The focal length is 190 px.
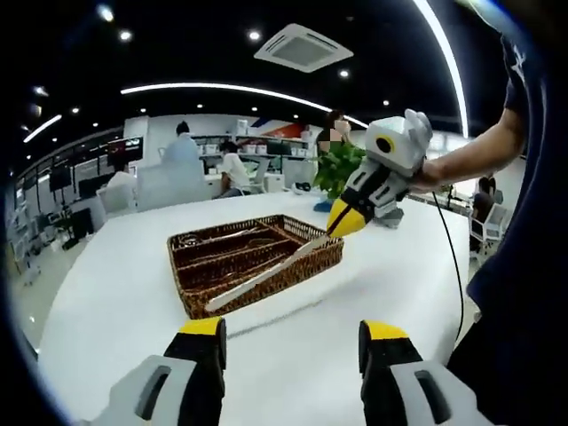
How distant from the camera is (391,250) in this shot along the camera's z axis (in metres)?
0.482

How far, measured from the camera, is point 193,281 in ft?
0.949

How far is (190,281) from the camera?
11.20 inches

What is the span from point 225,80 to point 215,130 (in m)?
1.770

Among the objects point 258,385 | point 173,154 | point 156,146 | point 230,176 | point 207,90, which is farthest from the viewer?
point 156,146

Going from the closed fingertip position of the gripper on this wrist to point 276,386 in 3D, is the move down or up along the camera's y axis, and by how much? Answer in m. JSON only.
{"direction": "down", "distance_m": 0.119}

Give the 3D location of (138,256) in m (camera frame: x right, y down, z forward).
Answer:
(-0.415, 0.072, 0.369)

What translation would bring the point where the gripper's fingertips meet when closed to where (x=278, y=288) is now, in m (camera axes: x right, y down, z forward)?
(-0.025, 0.052, 0.185)

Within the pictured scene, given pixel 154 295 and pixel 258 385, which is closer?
pixel 258 385

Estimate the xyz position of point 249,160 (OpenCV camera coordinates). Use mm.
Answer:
(-1187, -1834, 4656)

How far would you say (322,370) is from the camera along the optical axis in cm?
17.1

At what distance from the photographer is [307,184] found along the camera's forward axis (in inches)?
49.76

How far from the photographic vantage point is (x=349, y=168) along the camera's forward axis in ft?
2.118

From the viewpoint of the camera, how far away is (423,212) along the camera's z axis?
1.011m

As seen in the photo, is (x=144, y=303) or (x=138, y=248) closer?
(x=144, y=303)

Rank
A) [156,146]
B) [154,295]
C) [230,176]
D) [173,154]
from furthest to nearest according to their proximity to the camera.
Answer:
[156,146]
[230,176]
[173,154]
[154,295]

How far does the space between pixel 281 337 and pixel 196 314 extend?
12.5 centimetres

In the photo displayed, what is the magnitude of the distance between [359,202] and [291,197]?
94.1 cm

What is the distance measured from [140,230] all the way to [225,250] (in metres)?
0.451

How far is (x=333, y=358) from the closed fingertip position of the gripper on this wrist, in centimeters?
13.5

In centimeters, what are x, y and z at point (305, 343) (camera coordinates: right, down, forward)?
(1.5, 14.9, 21.1)

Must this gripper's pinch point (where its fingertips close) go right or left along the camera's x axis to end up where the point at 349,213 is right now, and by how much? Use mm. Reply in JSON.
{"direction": "right", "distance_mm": 71}

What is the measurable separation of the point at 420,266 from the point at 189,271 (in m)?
0.513

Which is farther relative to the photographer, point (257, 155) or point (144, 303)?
point (257, 155)

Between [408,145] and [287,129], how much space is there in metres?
5.637

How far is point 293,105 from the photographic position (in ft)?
14.211

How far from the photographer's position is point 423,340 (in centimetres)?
19.1
